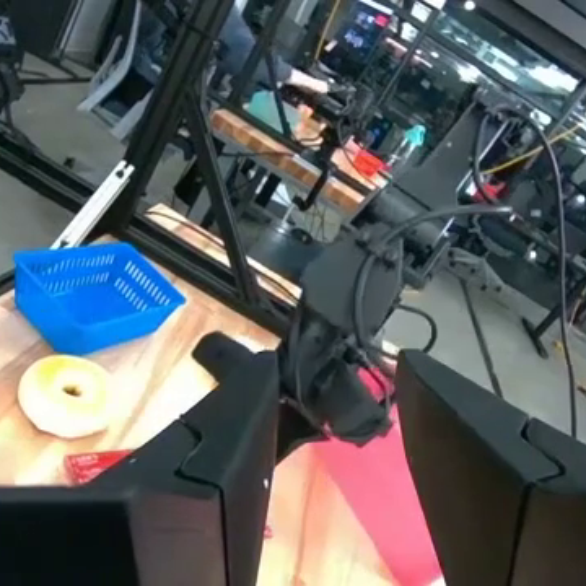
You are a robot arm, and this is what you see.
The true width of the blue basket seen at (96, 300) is 0.164 meters.
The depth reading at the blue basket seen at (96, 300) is 0.615 meters.
